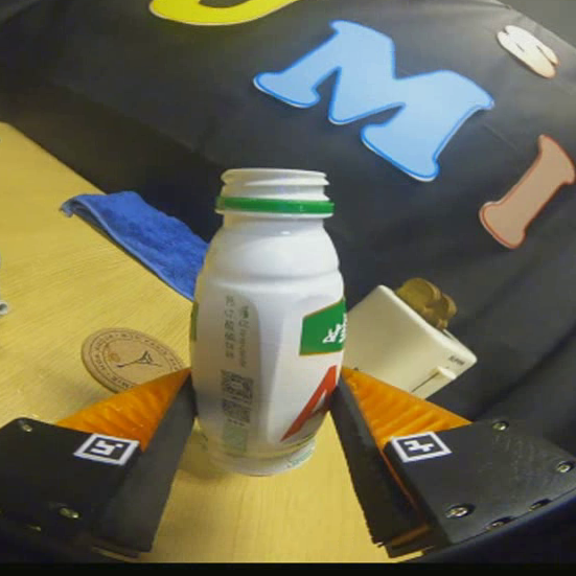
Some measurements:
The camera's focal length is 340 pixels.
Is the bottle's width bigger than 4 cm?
yes
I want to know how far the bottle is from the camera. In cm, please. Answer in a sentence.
The camera's distance to the bottle comes out to 10.1 cm.
